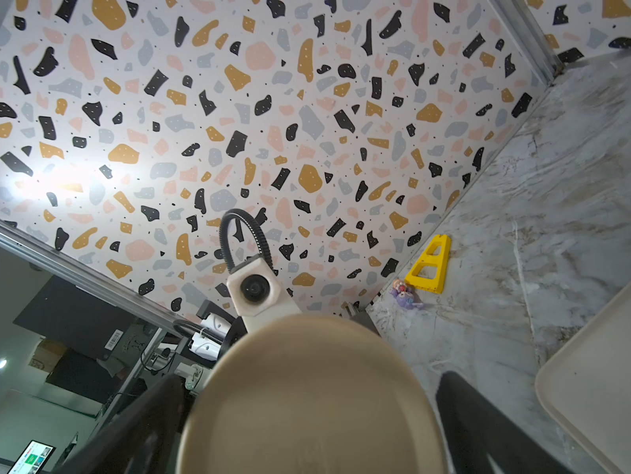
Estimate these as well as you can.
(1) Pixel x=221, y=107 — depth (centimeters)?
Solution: 57.7 cm
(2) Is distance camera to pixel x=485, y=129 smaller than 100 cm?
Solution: Yes
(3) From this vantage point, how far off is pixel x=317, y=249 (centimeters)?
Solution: 70.8 cm
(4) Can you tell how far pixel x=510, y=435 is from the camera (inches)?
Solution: 2.6 in
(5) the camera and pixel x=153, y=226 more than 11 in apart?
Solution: Yes
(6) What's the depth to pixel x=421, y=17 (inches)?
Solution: 22.8 in
